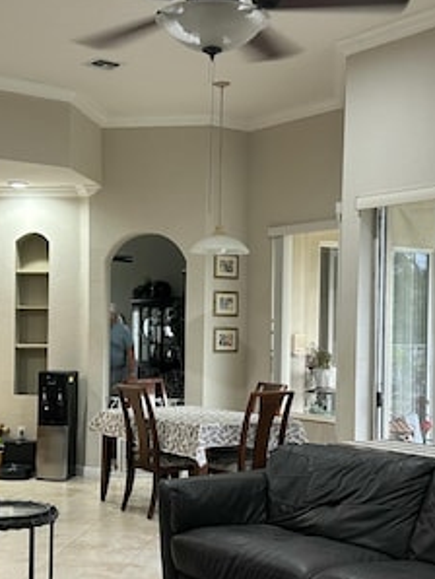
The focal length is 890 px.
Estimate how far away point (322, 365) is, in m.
7.723
